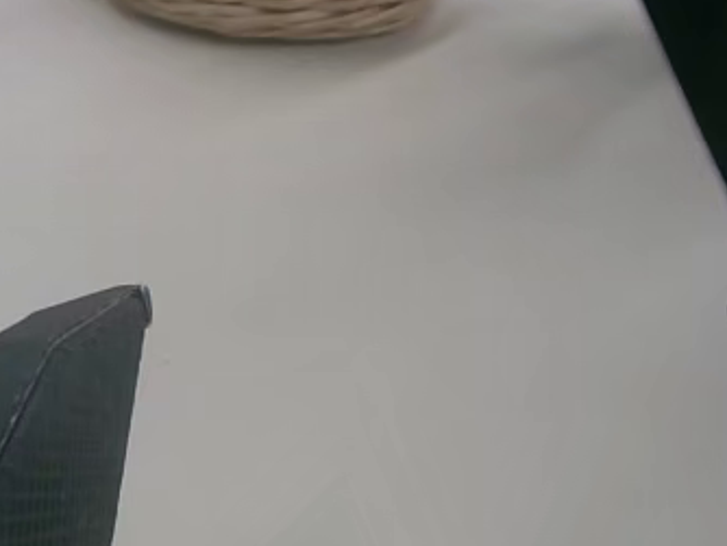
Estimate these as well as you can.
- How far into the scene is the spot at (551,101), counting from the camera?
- 0.424 m
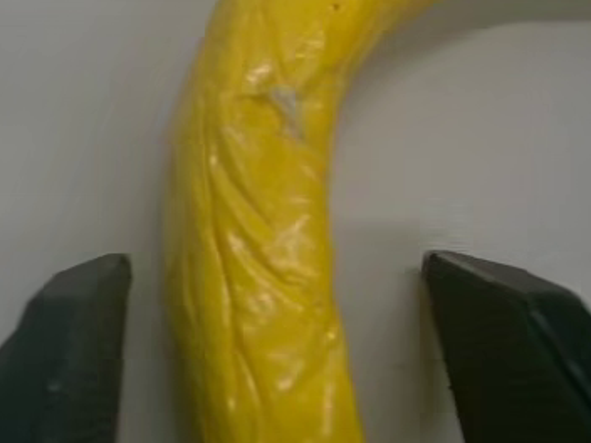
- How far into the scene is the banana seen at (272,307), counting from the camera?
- 0.070 m
